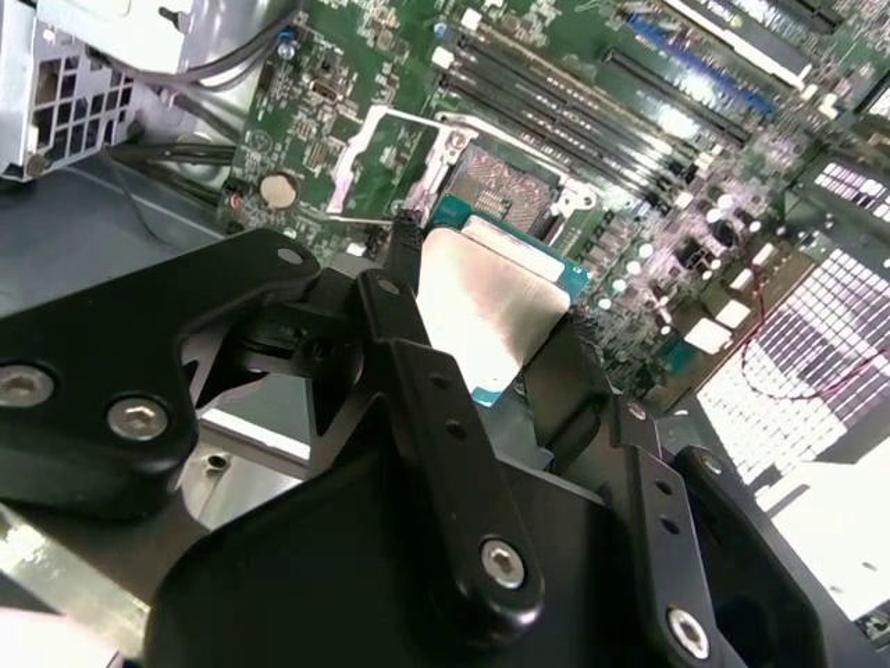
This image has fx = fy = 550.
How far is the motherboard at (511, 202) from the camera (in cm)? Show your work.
Actual size ~ 33.2 cm
Edge pixels: (221, 202), (791, 202)
Size in the image = 791 - 221 = 570 px
Depth = focal length * actual size / size in the image = 550 * 33.2 / 570 = 32.0 cm
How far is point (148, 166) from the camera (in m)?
0.334
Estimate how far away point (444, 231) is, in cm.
13.6
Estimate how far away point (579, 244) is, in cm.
33.2
